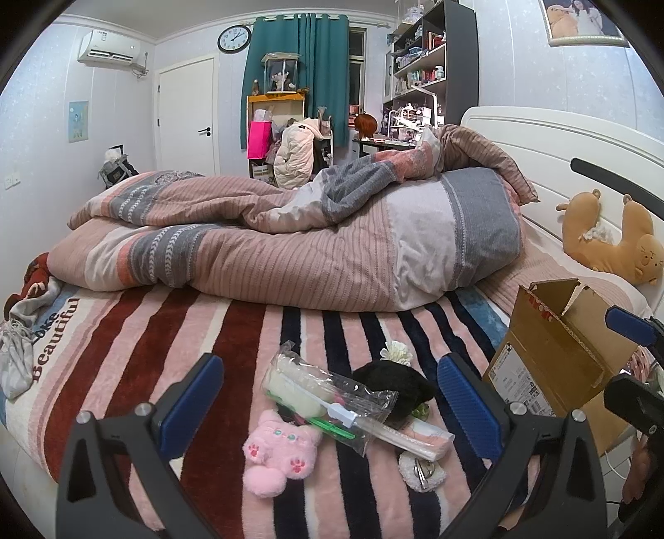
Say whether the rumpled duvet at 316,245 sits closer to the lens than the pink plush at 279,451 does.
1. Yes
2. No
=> 2. No
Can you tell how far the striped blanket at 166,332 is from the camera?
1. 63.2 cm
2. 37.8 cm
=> 2. 37.8 cm
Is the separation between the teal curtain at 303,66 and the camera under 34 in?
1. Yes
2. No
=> 2. No
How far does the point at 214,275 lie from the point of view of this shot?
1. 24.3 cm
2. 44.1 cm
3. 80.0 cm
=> 2. 44.1 cm
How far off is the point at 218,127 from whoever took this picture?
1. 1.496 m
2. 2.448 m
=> 2. 2.448 m
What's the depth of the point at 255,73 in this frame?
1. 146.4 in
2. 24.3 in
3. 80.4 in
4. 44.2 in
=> 3. 80.4 in
